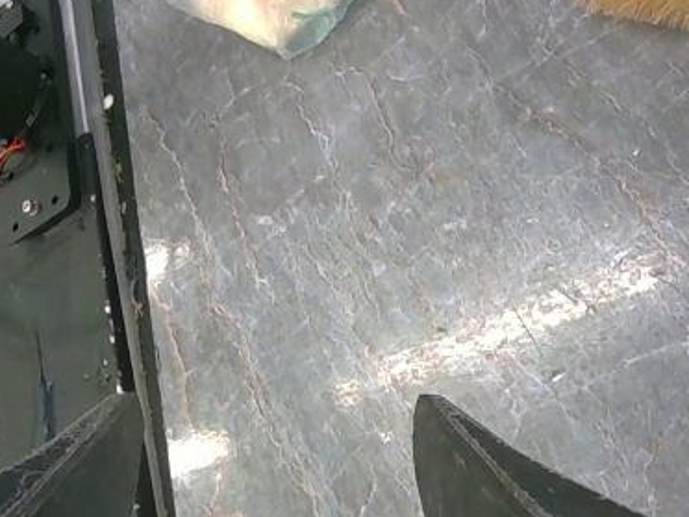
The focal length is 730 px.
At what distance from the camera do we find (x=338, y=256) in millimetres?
341

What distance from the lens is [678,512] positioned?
0.807ft

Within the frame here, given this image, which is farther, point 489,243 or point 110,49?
point 110,49

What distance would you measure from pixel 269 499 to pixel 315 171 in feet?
0.519

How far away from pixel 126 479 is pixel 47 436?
0.313m

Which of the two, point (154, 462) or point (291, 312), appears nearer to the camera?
point (291, 312)

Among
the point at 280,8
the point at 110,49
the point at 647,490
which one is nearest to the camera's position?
the point at 647,490

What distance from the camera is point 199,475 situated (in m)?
0.350

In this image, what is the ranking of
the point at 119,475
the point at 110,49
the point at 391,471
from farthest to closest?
the point at 110,49, the point at 391,471, the point at 119,475

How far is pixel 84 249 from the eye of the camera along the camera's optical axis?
431 mm

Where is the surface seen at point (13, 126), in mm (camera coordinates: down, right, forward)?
(-86, -215, 462)

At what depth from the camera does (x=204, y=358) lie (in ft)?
1.203

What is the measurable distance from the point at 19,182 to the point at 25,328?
100mm

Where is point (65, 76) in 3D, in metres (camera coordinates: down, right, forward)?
(-0.120, -0.185, 0.476)

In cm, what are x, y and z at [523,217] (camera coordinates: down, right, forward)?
(-1.6, 7.1, 30.1)

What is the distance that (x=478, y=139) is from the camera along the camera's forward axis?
1.047ft

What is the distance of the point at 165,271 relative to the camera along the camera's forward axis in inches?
15.60

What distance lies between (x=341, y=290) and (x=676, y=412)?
0.479 ft

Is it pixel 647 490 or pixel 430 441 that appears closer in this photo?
pixel 430 441

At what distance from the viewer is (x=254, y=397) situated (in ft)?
1.132

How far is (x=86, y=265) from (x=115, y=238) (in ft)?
0.082

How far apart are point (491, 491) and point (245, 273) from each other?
0.281 meters

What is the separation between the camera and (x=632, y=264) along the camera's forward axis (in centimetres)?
27.5
